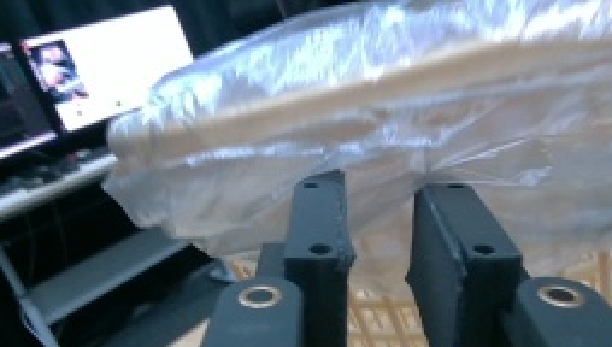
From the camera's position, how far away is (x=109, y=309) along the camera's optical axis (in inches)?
84.58

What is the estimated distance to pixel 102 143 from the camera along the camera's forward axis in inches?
78.60

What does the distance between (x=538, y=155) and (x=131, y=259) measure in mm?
2056

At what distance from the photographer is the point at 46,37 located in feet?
6.235

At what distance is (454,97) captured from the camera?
0.106 m

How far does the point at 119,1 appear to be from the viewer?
2.231 meters

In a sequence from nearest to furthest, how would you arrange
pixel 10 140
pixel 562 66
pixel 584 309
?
pixel 584 309 < pixel 562 66 < pixel 10 140

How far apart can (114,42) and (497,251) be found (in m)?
2.159

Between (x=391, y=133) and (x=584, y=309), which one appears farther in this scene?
(x=391, y=133)

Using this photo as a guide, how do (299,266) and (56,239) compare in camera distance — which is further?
(56,239)

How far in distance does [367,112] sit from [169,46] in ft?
7.219

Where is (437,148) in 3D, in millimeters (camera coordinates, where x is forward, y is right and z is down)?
(110, 28, -5)

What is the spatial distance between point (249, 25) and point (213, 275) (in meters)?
1.116

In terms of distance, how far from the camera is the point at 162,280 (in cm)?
230.2

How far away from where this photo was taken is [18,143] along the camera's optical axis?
181.5 centimetres

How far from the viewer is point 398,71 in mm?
107

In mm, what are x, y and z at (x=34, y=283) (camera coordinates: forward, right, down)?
(1920, -982, 401)

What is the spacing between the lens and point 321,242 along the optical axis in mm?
86

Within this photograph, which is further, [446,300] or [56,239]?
[56,239]

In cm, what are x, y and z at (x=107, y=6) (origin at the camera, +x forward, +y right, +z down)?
(219.6, -79.8, -67.2)

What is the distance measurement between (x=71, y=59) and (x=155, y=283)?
96.7cm

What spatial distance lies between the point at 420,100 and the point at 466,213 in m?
0.027

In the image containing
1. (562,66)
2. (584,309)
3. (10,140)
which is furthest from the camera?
(10,140)
